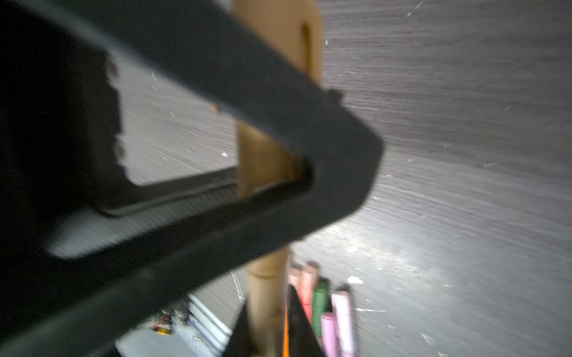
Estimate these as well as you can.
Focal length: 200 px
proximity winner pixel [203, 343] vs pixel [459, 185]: pixel [459, 185]
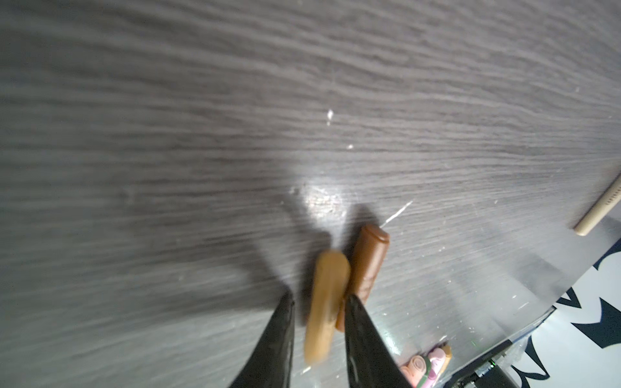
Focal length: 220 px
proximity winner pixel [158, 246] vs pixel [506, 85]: pixel [158, 246]
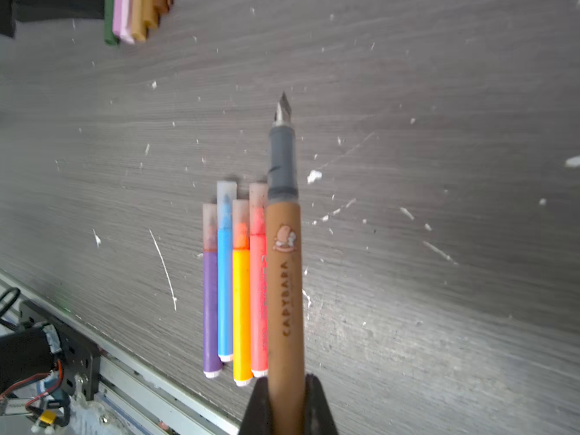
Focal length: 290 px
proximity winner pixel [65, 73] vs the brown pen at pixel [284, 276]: brown pen at pixel [284, 276]
